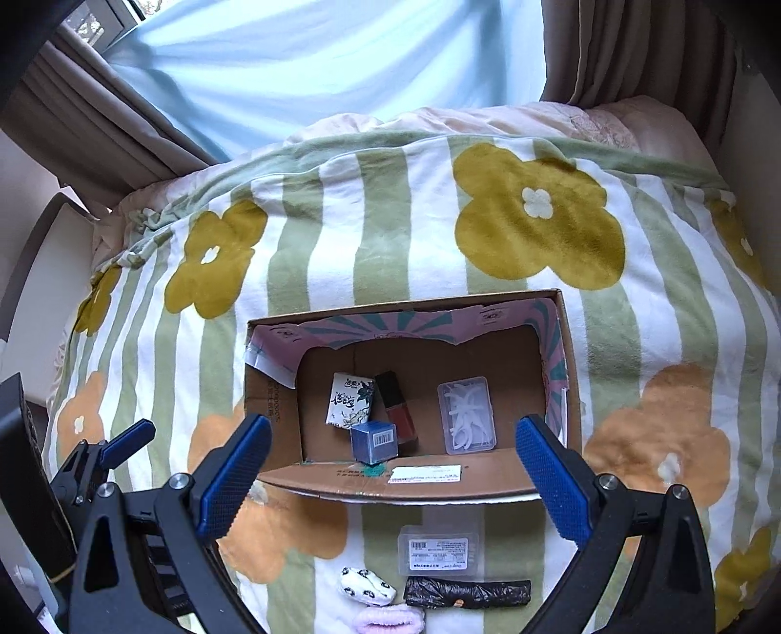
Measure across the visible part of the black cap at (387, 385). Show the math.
Real size ≈ 4.0 cm
Opposite edges: (382, 372), (394, 405)
Apparent size = sqrt((394 - 382)^2 + (405 - 372)^2) = 35 px
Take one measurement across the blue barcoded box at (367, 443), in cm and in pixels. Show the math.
Real size ≈ 4.9 cm
Opposite edges: (351, 445), (397, 440)
Apparent size = sqrt((397 - 351)^2 + (445 - 440)^2) = 46 px
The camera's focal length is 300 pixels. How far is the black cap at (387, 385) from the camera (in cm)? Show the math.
Depth = focal length * real size / apparent size = 300 * 4.0 / 35 = 34.3 cm
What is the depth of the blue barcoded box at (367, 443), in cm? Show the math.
Depth = focal length * real size / apparent size = 300 * 4.9 / 46 = 32.0 cm
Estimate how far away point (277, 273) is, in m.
0.407
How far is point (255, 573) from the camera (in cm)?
28.2
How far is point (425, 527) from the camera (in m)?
0.284
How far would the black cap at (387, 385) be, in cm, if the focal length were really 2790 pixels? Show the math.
Depth = focal length * real size / apparent size = 2790 * 4.0 / 35 = 318.9 cm
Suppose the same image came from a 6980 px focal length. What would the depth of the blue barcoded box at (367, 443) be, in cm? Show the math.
Depth = focal length * real size / apparent size = 6980 * 4.9 / 46 = 743.5 cm
